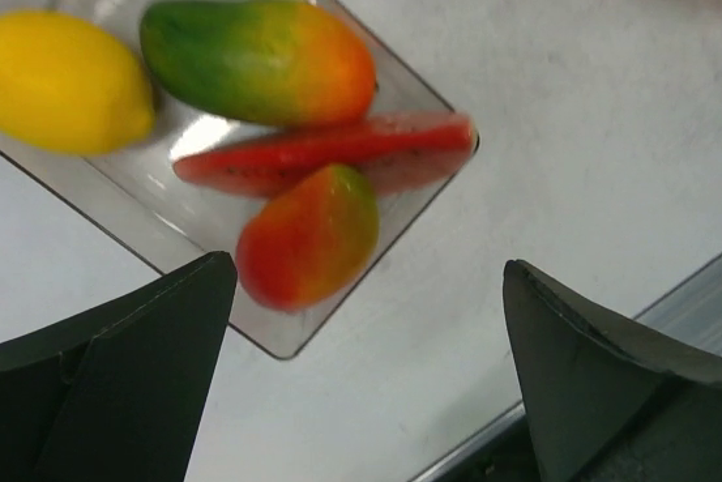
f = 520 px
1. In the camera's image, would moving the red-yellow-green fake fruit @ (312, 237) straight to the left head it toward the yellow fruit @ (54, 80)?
Yes
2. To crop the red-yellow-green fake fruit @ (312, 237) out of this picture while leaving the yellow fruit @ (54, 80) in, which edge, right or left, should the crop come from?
Right
